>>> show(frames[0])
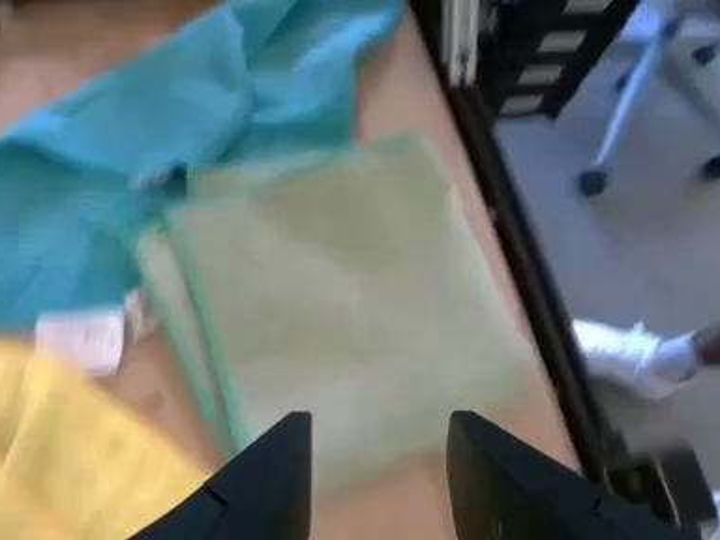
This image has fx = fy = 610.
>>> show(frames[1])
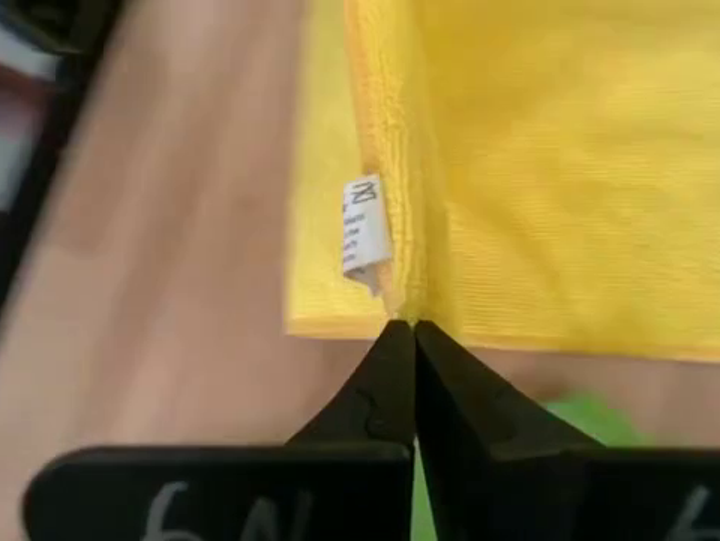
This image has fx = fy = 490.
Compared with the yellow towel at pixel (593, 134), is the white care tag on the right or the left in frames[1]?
left
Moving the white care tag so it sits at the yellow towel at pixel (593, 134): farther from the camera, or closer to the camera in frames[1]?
farther
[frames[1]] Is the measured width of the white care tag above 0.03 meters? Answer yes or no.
No.
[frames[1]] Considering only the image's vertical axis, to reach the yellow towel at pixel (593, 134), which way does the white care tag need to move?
up
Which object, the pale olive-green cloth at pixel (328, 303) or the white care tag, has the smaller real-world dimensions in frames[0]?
white care tag
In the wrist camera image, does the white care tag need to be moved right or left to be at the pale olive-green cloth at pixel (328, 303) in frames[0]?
right
